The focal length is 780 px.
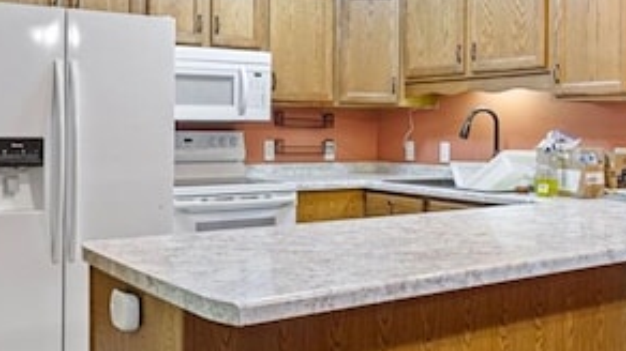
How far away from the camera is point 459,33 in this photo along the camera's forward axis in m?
4.19

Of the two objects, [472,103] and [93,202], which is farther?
[472,103]

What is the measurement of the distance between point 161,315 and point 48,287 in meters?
1.75

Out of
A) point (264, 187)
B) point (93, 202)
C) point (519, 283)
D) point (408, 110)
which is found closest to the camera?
point (519, 283)

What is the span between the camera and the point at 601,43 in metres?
3.50

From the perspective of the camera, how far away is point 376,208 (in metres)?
4.28

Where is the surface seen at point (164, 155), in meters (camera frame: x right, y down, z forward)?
(-0.67, -0.09, 3.44)

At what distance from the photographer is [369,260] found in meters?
1.80

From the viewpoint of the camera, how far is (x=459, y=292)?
1.94 metres

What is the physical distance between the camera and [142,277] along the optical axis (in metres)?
1.61

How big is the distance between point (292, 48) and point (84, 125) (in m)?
1.61

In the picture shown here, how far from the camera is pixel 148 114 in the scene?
11.1ft

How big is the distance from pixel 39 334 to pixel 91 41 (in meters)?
1.23

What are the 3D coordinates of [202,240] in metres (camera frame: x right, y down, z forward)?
(-0.29, 0.17, 2.04)

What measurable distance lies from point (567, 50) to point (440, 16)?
88 cm

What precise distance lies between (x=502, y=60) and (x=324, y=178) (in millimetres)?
1421

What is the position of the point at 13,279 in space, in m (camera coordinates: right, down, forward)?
(-1.21, 0.42, 3.11)

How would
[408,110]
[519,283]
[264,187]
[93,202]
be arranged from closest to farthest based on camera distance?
[519,283] < [93,202] < [264,187] < [408,110]

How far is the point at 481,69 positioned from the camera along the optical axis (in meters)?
4.07

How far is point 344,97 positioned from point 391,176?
28.3 inches

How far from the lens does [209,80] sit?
407cm

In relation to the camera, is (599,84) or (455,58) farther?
(455,58)

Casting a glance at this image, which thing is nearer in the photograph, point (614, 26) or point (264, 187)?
point (614, 26)
